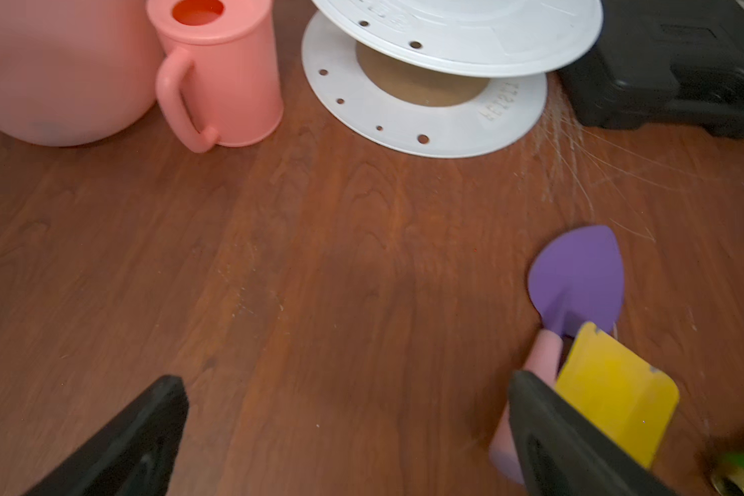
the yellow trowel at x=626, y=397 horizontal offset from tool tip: Right by 19.4 centimeters.
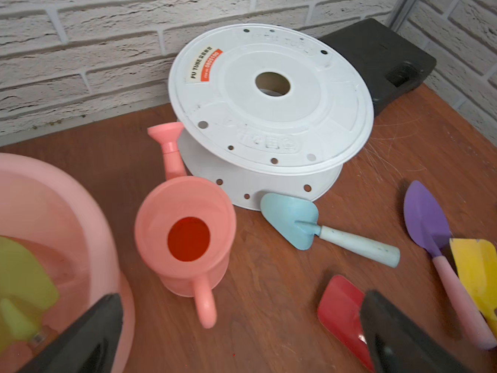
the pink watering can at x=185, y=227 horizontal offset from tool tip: Left by 5.5 centimeters.
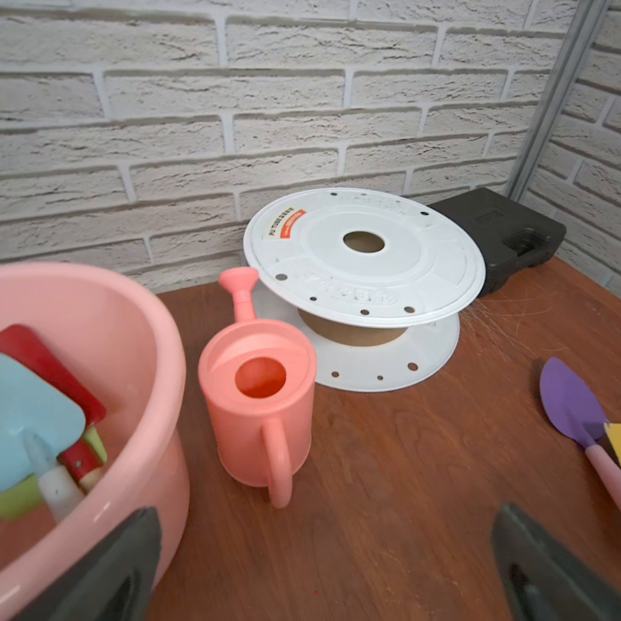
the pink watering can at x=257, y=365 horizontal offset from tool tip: Left by 5.7 centimeters.
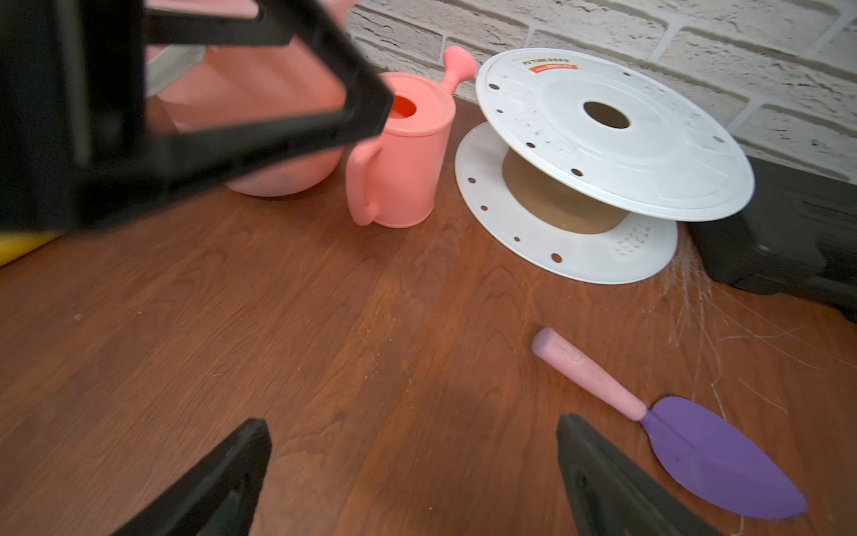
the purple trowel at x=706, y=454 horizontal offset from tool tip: Right by 23.7 centimeters.
